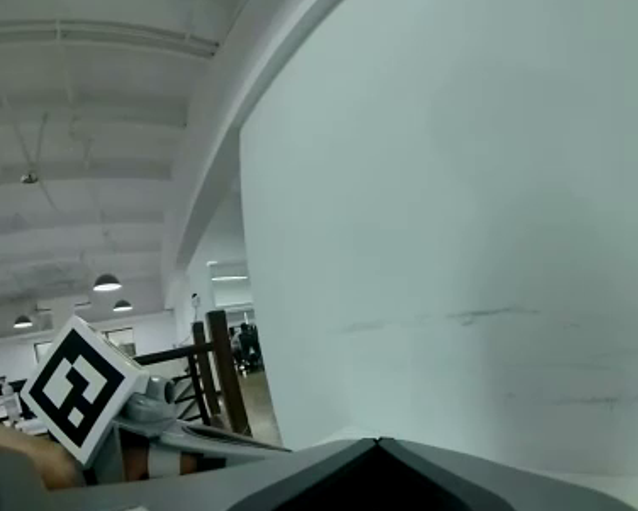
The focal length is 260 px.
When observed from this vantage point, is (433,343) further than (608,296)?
Yes

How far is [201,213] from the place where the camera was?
2336 mm

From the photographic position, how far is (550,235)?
277 mm

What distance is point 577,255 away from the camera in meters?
0.24

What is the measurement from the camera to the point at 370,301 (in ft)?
1.87

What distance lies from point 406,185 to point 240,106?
3.580 feet

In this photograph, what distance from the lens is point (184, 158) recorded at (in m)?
2.66

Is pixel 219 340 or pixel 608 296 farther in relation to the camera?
pixel 219 340

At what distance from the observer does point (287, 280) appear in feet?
2.91

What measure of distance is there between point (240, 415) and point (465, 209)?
7.217 ft

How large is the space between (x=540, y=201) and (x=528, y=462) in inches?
17.25

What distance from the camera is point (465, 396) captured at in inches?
14.16

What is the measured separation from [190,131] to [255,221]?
2.04 meters

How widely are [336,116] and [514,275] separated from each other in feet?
1.98

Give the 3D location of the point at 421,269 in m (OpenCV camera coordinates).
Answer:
(0.192, 0.021, 0.460)

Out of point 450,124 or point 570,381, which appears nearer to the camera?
point 570,381

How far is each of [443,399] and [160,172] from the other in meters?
4.53

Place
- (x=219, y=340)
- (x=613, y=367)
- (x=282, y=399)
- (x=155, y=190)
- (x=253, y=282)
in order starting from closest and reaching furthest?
1. (x=613, y=367)
2. (x=282, y=399)
3. (x=253, y=282)
4. (x=219, y=340)
5. (x=155, y=190)

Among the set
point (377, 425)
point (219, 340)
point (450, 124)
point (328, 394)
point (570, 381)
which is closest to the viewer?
point (570, 381)

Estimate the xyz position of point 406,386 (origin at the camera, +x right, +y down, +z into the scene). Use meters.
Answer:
(0.180, 0.276, 0.472)

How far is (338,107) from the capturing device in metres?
0.69

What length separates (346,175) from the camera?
64.7 centimetres

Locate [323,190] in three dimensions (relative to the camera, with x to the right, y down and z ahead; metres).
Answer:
(0.009, -0.177, 0.726)
